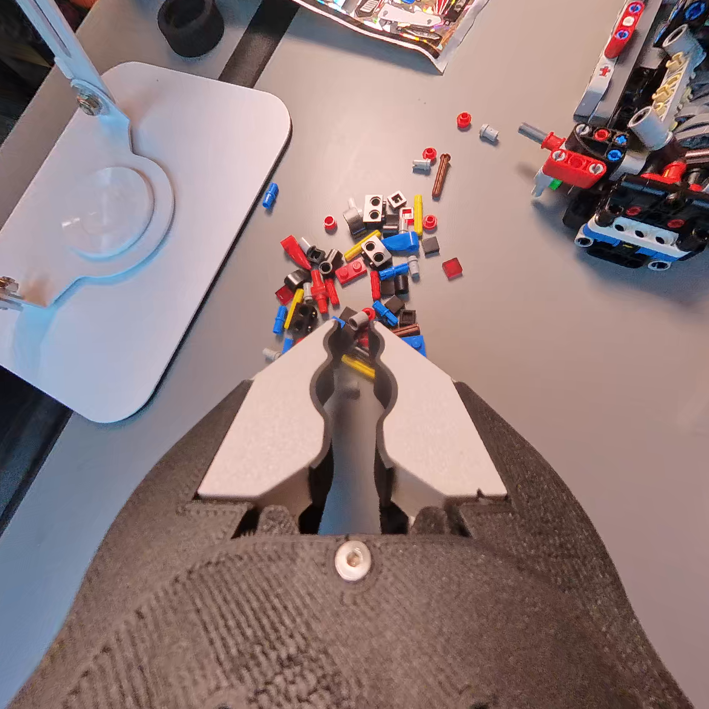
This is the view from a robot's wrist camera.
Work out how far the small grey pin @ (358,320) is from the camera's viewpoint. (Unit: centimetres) About 15.4cm
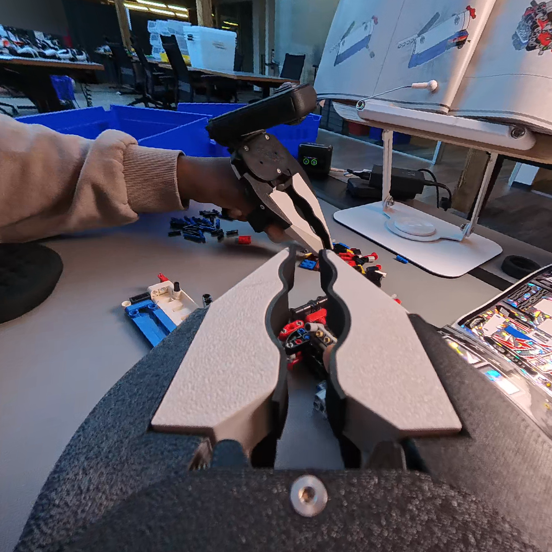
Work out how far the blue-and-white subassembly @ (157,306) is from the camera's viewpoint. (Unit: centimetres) About 29.6cm
